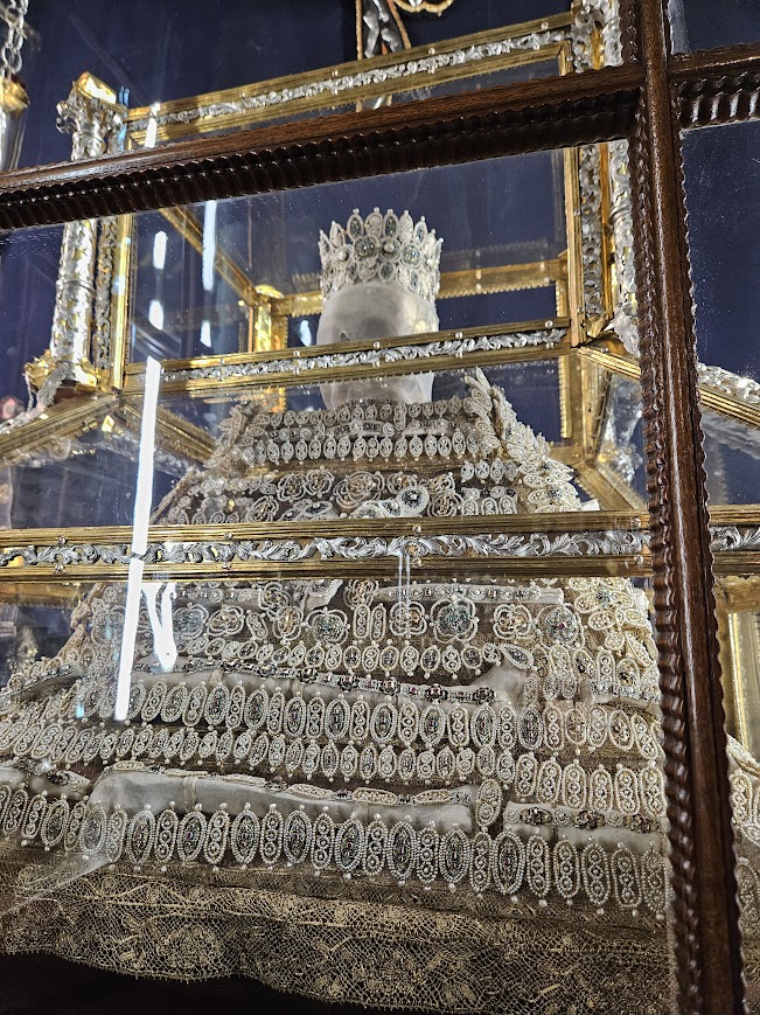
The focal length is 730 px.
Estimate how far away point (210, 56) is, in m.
0.99
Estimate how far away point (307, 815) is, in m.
0.51
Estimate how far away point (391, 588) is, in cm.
56.3
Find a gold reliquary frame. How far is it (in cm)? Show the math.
Location: (293, 105)
Opposite edges: (64, 259), (601, 147)
Apparent size = √((601 − 64)² + (259 − 147)²) = 549 px
Real size ≈ 72.8 cm
Distance from the camera = focal length × real size / apparent size = 730 × 72.8 / 549 = 96.8 cm
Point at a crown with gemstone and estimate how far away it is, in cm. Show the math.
Location: (381, 254)
Opposite edges: (320, 250), (439, 256)
Apparent size = √((439 − 320)² + (256 − 250)²) = 119 px
Real size ≈ 15.9 cm
Distance from the camera = focal length × real size / apparent size = 730 × 15.9 / 119 = 97.5 cm
